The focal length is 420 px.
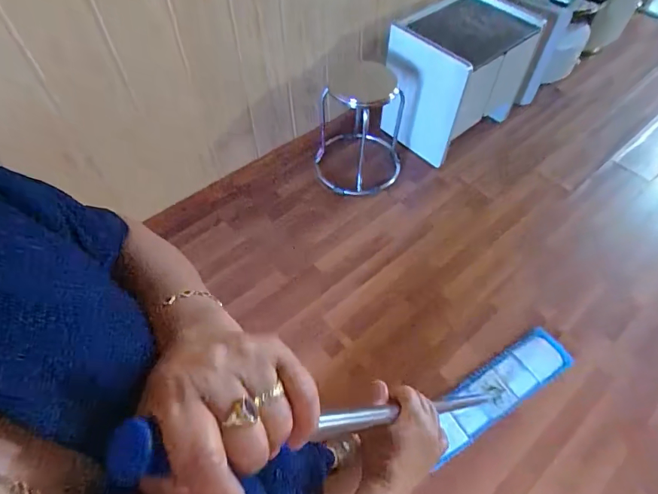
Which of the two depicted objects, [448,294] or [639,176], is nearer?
[448,294]

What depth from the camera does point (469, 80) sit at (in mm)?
1556

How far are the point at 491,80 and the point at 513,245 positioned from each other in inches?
25.05

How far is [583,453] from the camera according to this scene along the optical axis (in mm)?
1227

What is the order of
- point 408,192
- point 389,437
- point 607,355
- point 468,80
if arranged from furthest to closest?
point 408,192, point 468,80, point 607,355, point 389,437

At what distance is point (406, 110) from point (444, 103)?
17.1 centimetres

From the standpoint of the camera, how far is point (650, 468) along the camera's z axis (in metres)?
1.203

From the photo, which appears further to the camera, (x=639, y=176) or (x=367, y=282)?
(x=639, y=176)

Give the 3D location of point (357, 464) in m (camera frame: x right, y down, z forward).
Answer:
(0.028, 0.214, 0.416)

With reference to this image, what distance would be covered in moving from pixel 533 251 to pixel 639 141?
80.4cm

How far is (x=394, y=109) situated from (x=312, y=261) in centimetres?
72.8

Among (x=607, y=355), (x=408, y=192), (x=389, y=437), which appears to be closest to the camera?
(x=389, y=437)

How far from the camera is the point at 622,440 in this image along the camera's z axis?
1202 mm

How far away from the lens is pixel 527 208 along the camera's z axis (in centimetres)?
175.6

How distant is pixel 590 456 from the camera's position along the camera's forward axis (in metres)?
1.214

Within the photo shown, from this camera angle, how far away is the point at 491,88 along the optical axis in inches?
64.64

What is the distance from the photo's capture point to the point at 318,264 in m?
1.722

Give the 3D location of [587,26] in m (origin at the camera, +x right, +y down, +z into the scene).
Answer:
(1.171, -0.997, 1.913)

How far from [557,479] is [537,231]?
0.882 m

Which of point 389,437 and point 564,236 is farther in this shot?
point 564,236

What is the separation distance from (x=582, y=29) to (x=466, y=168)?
797 mm

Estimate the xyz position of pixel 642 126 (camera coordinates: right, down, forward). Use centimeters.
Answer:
(142.8, -54.7, 192.4)

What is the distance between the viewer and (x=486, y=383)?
131.6 centimetres
